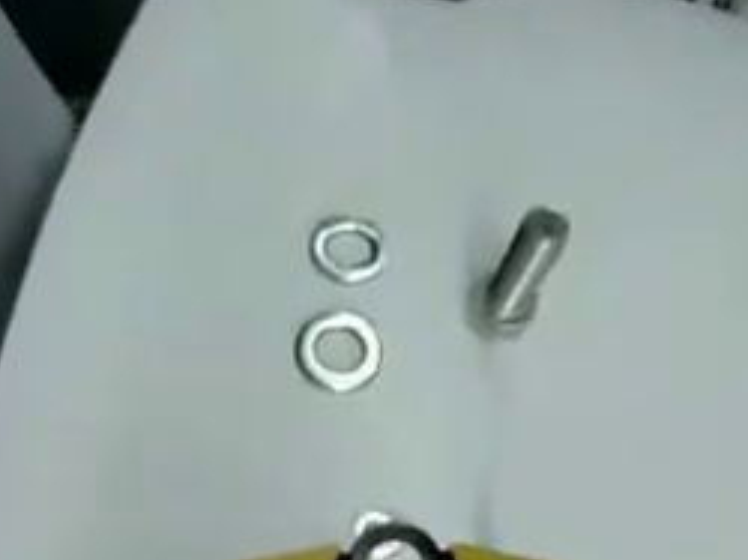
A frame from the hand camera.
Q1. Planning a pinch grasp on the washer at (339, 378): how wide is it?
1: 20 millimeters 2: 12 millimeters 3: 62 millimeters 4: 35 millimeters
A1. 4: 35 millimeters

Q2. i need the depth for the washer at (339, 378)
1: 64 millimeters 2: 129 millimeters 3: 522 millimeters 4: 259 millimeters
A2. 4: 259 millimeters

